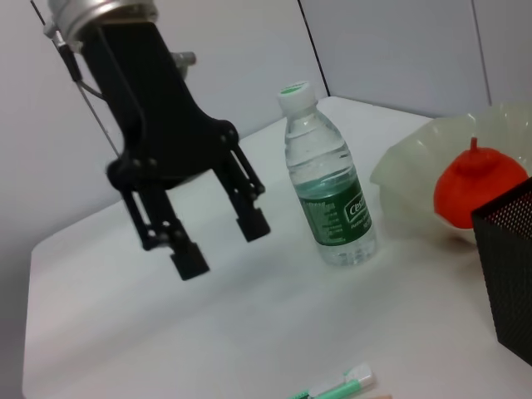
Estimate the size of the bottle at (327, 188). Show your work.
True span ≈ 17.8 cm
Edges: (293, 85), (353, 264)
Span in pixels = √((353 - 293)² + (264 - 85)²) = 189 px
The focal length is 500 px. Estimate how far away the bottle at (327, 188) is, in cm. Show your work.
Depth = focal length · true span / span in pixels = 500 · 17.8 / 189 = 47.1 cm
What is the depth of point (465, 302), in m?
0.40
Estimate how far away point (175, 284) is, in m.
0.57
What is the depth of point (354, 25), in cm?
77.9
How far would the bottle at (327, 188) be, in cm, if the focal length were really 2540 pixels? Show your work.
Depth = focal length · true span / span in pixels = 2540 · 17.8 / 189 = 239.2 cm
